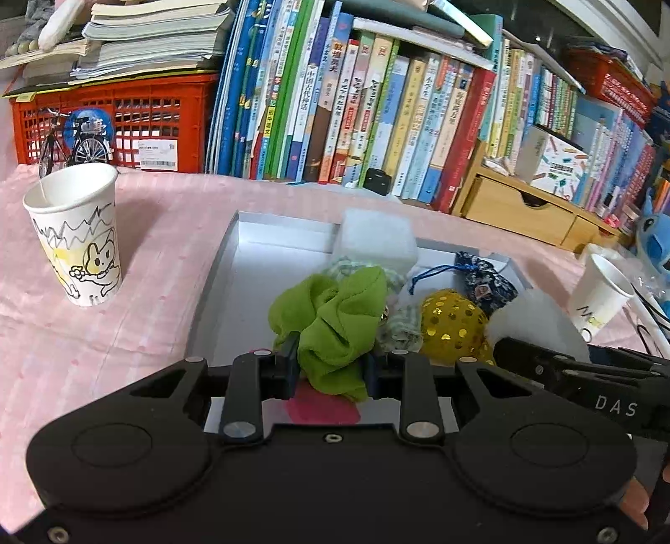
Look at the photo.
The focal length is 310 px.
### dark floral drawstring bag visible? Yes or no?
Yes.

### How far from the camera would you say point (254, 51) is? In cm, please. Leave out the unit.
30.2

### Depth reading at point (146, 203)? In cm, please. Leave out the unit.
29.8

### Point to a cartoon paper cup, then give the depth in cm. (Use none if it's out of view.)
(78, 234), 14.8cm

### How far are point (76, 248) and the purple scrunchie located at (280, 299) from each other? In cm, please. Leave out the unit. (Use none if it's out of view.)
none

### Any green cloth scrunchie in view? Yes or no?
Yes.

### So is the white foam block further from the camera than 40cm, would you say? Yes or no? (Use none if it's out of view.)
No.

